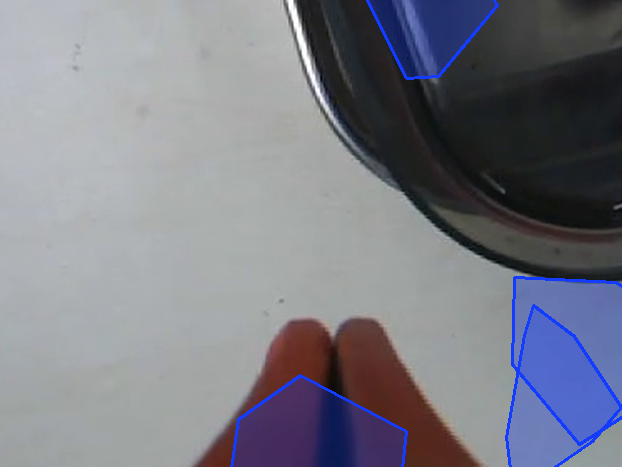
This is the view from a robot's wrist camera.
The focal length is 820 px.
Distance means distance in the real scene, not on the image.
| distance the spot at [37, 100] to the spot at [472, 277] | 13 cm. |
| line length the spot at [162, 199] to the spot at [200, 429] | 7 cm. |
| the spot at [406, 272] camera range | 23 cm. |
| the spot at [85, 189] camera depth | 22 cm. |
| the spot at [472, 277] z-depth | 23 cm. |
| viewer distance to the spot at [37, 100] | 21 cm. |
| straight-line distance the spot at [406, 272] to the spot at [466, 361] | 3 cm. |
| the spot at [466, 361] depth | 23 cm. |
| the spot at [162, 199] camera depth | 22 cm. |
